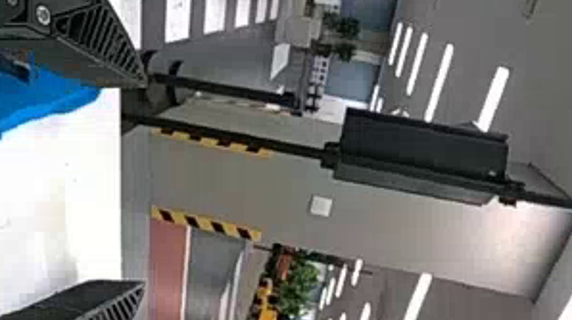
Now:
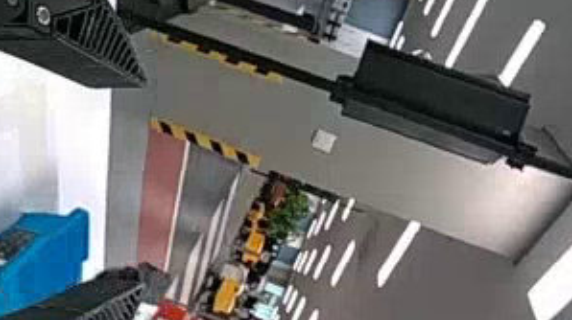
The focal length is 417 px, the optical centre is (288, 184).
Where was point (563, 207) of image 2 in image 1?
[566, 238]
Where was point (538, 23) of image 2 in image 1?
[502, 70]
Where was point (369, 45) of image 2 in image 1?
[349, 111]
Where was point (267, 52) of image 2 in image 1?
[255, 131]
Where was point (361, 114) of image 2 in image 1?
[353, 175]
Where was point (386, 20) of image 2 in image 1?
[362, 86]
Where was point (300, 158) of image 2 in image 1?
[300, 225]
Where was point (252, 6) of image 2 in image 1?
[235, 92]
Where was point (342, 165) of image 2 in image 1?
[341, 226]
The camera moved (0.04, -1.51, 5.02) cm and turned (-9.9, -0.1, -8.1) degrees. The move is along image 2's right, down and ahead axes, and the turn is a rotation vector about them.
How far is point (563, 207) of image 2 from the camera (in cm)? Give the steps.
In image 1: (566, 238)
Lens distortion: small
With the camera's turn undone = (566, 238) rotated by (9.9, 0.1, 8.1) degrees = (558, 204)
Disparity in x = 558 - 563 = -5 px, too small to triangulate
Estimated depth ≈ 255.0 cm
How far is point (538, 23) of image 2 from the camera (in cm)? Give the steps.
In image 1: (502, 70)
Lens distortion: small
With the camera's turn undone = (502, 70) rotated by (9.9, 0.1, 8.1) degrees = (536, 22)
Disparity in x = 536 - 538 = -2 px, too small to triangulate
Estimated depth ≈ 383.9 cm
